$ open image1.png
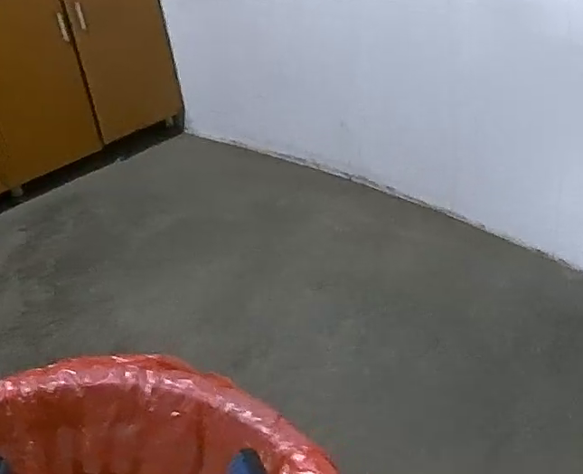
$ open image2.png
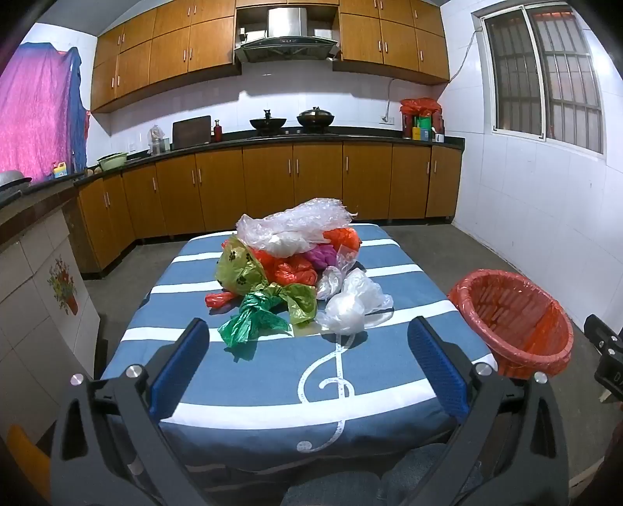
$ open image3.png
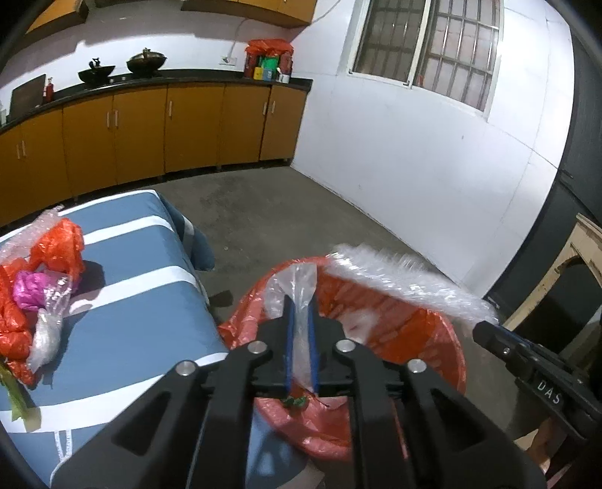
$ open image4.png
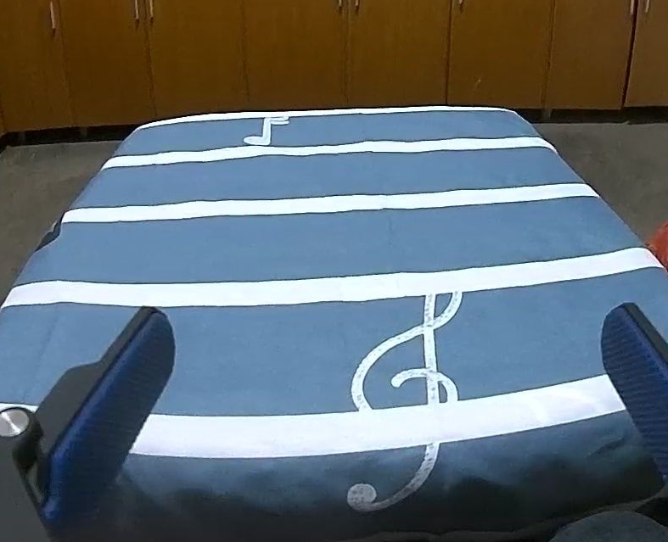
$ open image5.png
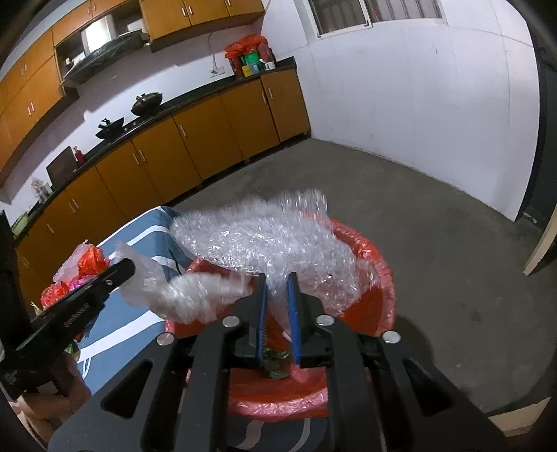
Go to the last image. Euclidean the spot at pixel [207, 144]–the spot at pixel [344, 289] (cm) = 174.2
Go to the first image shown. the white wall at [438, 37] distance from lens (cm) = 122.9
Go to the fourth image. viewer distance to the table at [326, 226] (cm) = 45.7
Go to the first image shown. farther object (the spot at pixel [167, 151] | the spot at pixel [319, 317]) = spot at pixel [167, 151]
